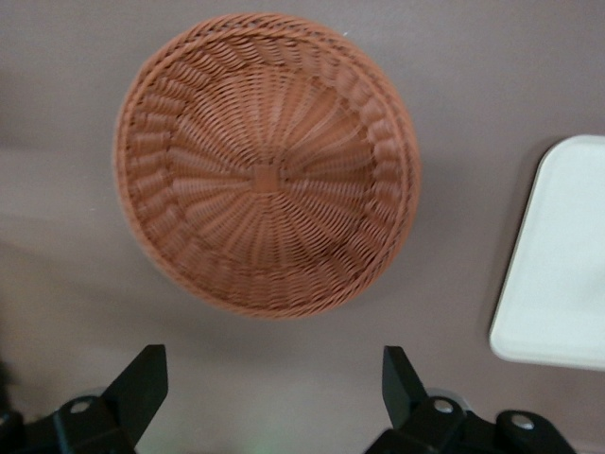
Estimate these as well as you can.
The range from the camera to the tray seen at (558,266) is 408 mm.
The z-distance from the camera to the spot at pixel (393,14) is 337 mm.
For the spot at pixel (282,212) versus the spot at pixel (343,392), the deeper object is the spot at pixel (343,392).
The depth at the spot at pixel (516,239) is 403 mm.
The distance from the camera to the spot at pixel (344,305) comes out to 451 mm.
